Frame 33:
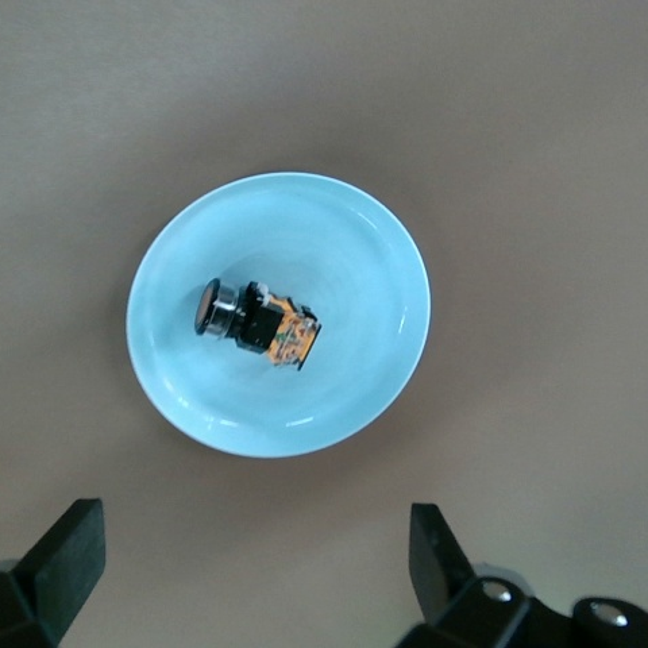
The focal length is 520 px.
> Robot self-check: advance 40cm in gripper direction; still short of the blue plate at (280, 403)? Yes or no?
no
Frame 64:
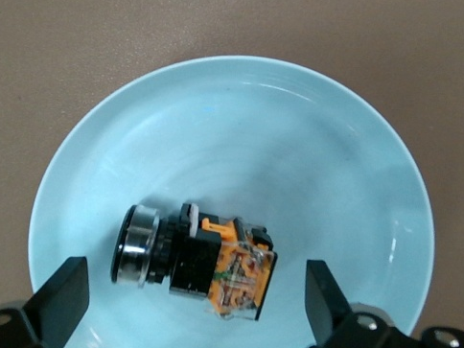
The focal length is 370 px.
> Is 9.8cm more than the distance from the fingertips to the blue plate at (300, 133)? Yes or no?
yes
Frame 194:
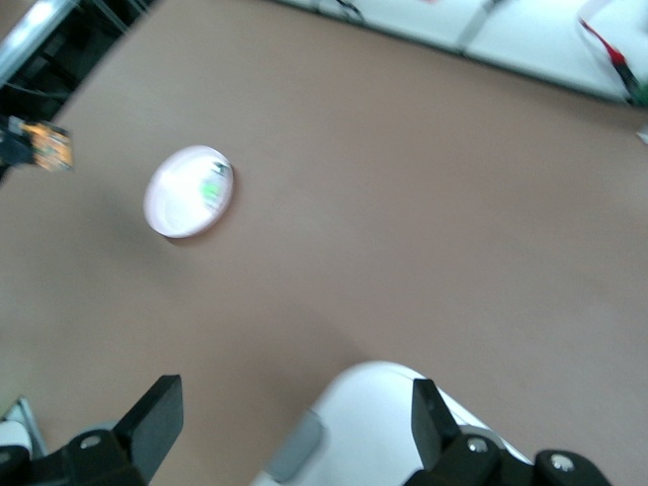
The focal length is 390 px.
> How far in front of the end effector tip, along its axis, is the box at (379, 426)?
14.0cm
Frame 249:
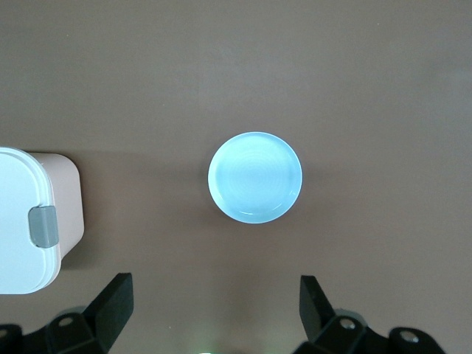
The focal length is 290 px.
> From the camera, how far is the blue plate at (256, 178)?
57.9cm
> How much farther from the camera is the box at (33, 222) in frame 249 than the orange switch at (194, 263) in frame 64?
27.1cm
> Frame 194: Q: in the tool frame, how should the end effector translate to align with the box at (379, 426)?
5.5cm to the right / 10.4cm down
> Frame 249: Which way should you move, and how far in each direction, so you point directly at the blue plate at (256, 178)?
5.2cm to the right / 1.1cm up
